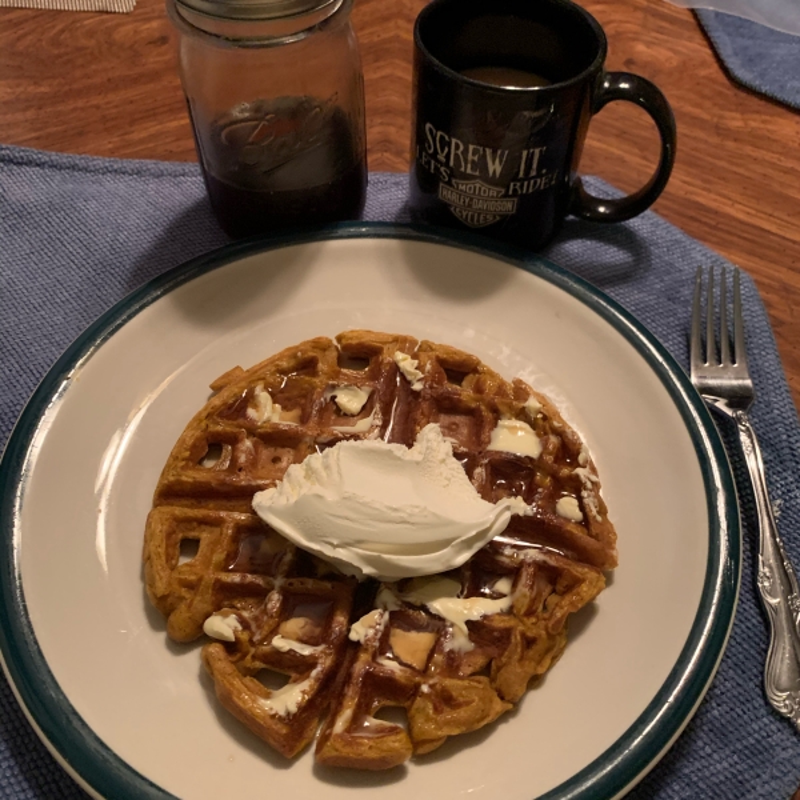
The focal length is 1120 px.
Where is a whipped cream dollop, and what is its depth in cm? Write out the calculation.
Position in the image: (384, 508)
Edge pixels: (254, 500), (528, 511)
Size in the image = √((528 - 254)² + (511 - 500)²) = 274 px
Physical size ≈ 9.6 cm
Depth = focal length × physical size / size in the image = 1120 × 9.6 / 274 = 39.2 cm
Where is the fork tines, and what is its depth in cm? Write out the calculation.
Position in the image: (723, 323)
Edge pixels: (712, 267), (719, 366)
Size in the image = √((719 - 712)² + (366 - 267)²) = 99 px
Physical size ≈ 4.2 cm
Depth = focal length × physical size / size in the image = 1120 × 4.2 / 99 = 47.5 cm
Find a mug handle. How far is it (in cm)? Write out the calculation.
Position in the image: (666, 162)
Edge pixels: (615, 222), (646, 79)
Size in the image = √((646 - 615)² + (222 - 79)²) = 146 px
Physical size ≈ 6.2 cm
Depth = focal length × physical size / size in the image = 1120 × 6.2 / 146 = 47.6 cm
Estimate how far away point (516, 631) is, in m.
0.39
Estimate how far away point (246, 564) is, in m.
0.41
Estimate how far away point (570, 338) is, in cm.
47.2
